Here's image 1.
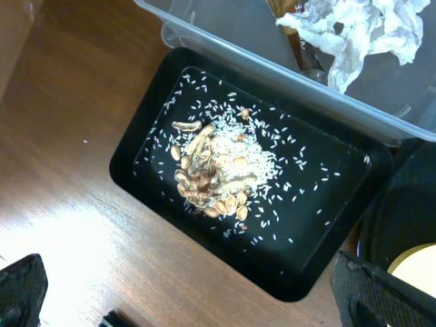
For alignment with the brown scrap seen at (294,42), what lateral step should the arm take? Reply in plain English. Just about 111 millimeters to the right.
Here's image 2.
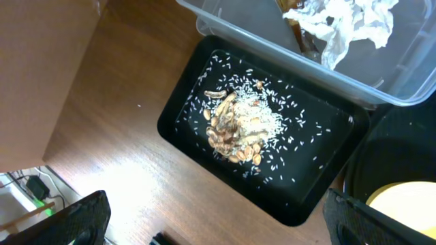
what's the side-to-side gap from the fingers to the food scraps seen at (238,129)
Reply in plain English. Approximately 32 millimeters to the right.
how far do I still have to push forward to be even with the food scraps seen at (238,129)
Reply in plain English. Close to 250 millimeters.
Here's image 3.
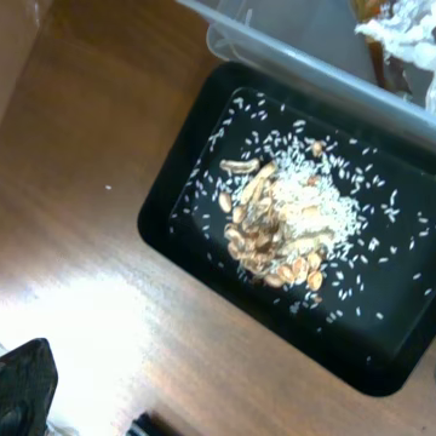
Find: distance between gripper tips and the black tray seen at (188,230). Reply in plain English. I'd put it at 315 millimeters.
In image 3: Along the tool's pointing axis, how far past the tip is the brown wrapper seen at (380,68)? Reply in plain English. About 284 millimeters along the axis.
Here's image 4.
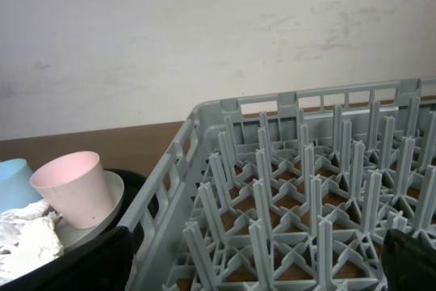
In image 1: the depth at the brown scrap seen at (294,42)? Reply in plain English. Maybe 316 millimeters.
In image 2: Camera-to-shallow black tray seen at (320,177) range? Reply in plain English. 322 millimeters or so.
